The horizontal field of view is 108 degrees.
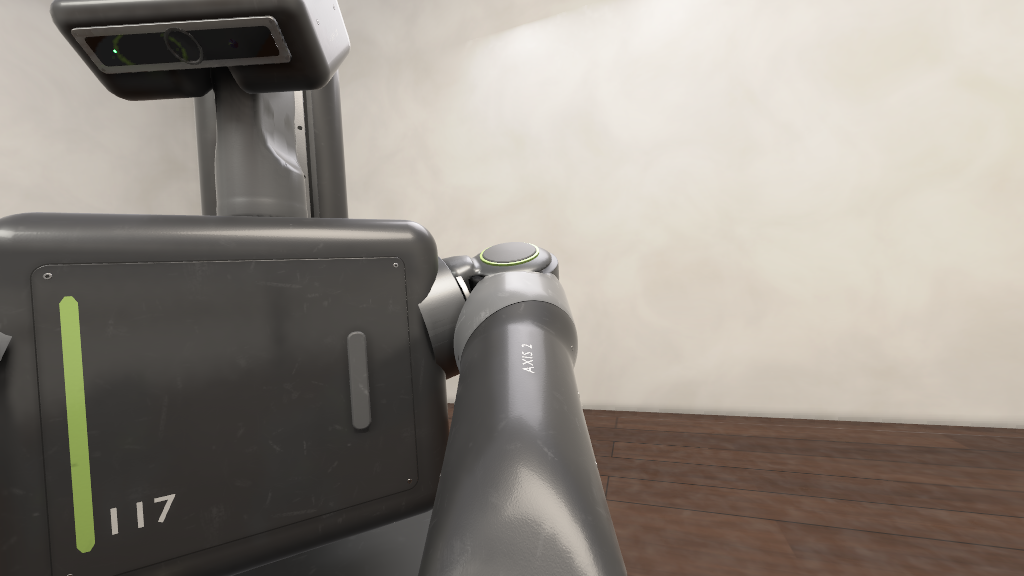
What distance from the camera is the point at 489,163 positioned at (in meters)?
1.762

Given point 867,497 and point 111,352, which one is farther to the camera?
point 867,497

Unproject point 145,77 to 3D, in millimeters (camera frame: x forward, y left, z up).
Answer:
(287, 283, 162)

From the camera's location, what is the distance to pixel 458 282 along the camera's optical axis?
1.172 ft

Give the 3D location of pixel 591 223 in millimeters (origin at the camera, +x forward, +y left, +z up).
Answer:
(1615, -345, 280)

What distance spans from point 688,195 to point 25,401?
1671 millimetres

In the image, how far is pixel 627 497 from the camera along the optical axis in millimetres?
955

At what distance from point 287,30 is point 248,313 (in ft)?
0.676

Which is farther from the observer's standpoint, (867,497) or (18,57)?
(18,57)

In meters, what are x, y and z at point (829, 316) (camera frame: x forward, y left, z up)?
(1.350, -1.150, -0.103)

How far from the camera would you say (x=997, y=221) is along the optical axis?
3.942ft

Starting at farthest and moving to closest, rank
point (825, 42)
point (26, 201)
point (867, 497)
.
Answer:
point (26, 201)
point (825, 42)
point (867, 497)

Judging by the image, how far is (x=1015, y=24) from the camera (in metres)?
1.178

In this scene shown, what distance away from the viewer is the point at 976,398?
48.32 inches

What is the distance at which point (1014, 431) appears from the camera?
1.179 meters

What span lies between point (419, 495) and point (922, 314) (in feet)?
5.758

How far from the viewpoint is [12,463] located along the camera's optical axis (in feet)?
0.712

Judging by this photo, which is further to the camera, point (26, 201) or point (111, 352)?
point (26, 201)

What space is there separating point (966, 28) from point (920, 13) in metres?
0.139

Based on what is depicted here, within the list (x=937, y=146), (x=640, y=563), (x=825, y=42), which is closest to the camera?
(x=640, y=563)

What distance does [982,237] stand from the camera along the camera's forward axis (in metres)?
1.214

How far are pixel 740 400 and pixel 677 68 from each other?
4.384 feet

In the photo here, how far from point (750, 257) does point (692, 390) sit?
566 millimetres
